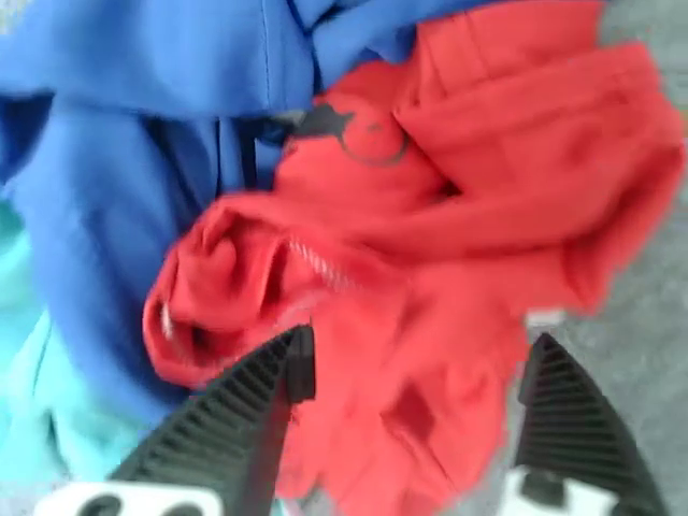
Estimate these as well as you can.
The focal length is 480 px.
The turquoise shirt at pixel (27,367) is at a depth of 13.5 cm.
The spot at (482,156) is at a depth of 16.3 cm.
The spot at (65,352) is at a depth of 13.4 cm.
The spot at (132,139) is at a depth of 14.8 cm.
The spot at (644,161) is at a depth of 16.4 cm.
